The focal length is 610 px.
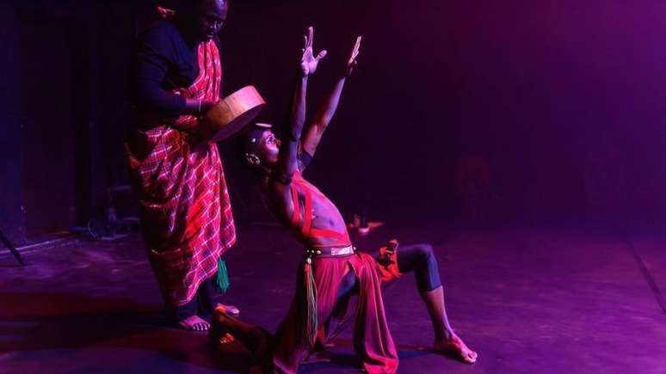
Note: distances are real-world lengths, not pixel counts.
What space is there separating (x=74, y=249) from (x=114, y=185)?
60.5 inches

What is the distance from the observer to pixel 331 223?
8.38 feet

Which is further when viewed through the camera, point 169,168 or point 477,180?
point 477,180

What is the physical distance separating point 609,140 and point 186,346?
27.2 feet

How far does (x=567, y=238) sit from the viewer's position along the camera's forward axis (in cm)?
613

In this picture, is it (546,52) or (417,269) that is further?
(546,52)

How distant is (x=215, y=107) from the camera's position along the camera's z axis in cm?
285

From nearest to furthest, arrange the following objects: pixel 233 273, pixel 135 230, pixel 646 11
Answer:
pixel 233 273, pixel 135 230, pixel 646 11

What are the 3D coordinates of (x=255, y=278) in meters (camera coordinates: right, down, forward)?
(-0.57, 0.67, 4.42)

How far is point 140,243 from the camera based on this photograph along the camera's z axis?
6.03 metres

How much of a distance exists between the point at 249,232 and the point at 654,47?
6.70 metres

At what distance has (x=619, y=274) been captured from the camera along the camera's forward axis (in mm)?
4430

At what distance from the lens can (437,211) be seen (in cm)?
872

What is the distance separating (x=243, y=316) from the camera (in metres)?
3.43

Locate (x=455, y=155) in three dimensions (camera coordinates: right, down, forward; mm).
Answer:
(2025, -526, 10008)

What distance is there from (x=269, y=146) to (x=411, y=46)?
7431 mm

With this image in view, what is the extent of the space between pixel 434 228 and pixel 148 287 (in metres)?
3.72

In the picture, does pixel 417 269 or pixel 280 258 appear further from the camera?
pixel 280 258

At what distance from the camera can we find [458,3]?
914 cm

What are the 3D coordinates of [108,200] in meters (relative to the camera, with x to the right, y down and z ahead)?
(-2.45, 0.15, 6.61)

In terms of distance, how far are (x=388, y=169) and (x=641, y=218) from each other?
391cm

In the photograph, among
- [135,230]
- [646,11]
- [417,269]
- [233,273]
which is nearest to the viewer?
[417,269]

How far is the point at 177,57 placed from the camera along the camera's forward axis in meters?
2.97
